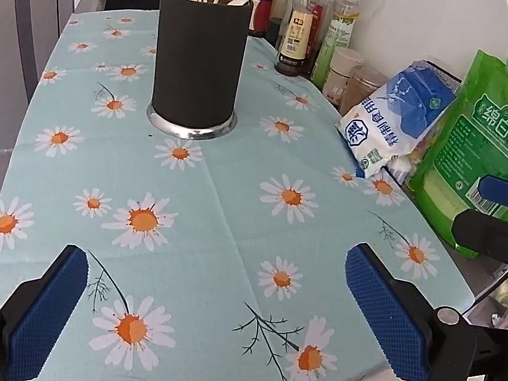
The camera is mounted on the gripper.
How wide should I open the fingers to get around the black cylindrical utensil holder?
1: 10.0 centimeters
2: 2.3 centimeters
3: 4.8 centimeters
4: 20.9 centimeters
1
Quick one: depth of the black cylindrical utensil holder?
1: 22.2 centimeters
2: 32.5 centimeters
2
